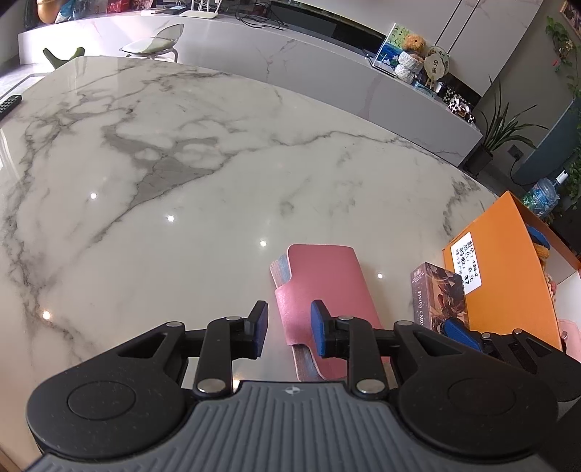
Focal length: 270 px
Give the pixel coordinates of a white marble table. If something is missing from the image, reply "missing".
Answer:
(181,181)
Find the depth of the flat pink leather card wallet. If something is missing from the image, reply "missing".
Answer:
19.0 cm
